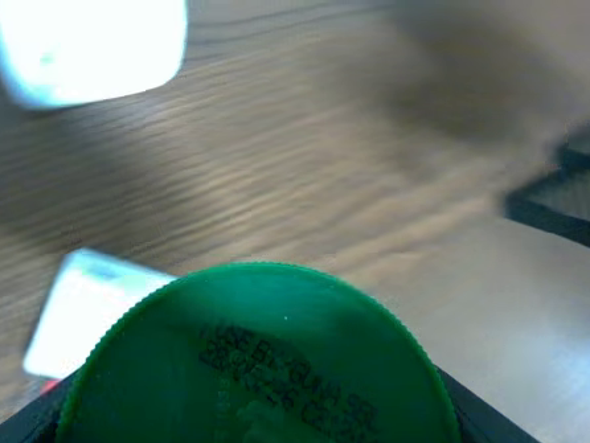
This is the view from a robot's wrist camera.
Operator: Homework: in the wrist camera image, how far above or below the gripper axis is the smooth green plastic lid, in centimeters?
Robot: 1.9 centimeters up
